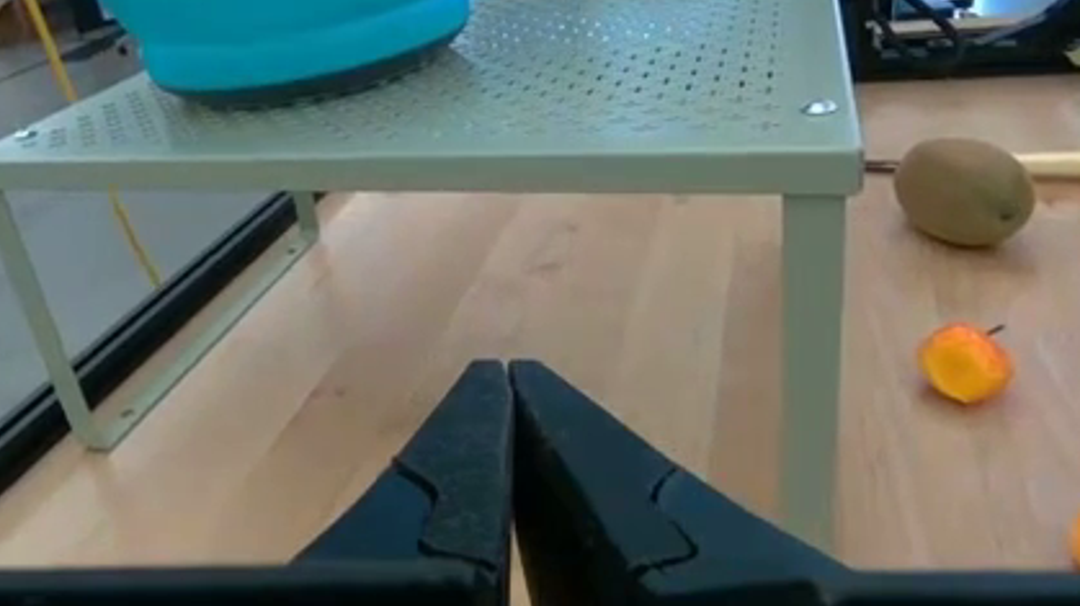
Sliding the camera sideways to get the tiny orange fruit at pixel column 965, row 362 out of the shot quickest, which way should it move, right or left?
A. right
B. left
B
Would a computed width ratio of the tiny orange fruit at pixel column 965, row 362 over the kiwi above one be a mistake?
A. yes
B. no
A
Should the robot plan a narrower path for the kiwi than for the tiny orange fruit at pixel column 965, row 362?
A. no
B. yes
A
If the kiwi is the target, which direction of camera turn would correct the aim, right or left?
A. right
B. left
A
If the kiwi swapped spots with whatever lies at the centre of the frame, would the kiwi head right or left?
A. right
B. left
B
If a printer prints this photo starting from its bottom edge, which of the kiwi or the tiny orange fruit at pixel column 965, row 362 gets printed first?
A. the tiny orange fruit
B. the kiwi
A
